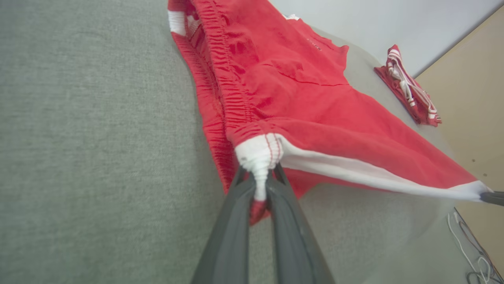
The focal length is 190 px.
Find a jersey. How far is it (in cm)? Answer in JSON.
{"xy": [410, 90], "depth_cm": 38.8}
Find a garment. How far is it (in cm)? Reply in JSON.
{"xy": [299, 99], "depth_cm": 21.3}
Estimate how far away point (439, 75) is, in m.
1.088
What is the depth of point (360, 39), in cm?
78.3
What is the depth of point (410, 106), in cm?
38.2
